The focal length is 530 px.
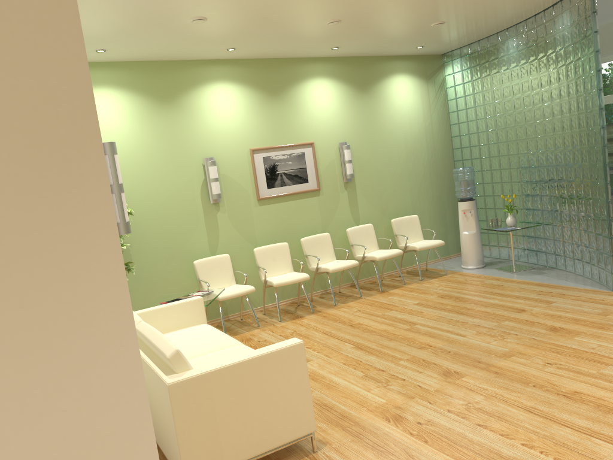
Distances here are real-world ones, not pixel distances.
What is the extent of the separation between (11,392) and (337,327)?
13.6ft

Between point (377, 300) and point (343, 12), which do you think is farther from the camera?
point (377, 300)

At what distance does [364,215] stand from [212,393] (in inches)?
209

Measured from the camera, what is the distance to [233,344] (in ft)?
13.9

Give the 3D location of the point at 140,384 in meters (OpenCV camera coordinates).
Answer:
(-0.76, 0.71, 2.42)

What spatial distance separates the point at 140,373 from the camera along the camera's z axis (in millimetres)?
2417

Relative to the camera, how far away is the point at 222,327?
6.62m

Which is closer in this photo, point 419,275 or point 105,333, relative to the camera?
point 105,333

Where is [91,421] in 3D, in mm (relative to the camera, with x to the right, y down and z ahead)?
(-938, 836, 2321)

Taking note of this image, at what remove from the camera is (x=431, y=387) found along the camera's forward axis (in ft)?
13.5

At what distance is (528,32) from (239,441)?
6.41 m

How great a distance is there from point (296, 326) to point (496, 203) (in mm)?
3940

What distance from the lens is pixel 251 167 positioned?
7.09 meters

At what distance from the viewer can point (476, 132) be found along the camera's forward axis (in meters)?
8.32

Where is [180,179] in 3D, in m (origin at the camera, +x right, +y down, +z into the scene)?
(-1.57, -0.63, 6.63)

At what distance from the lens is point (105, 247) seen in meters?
2.33

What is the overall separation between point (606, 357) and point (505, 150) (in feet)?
14.1

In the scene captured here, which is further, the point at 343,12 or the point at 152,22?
the point at 343,12

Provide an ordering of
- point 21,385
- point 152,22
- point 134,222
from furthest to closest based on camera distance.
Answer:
point 134,222, point 152,22, point 21,385

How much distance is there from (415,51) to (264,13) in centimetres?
368

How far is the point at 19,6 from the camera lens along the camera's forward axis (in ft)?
7.03

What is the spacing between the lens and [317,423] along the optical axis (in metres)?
3.80

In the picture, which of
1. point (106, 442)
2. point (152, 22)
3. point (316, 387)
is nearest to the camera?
point (106, 442)
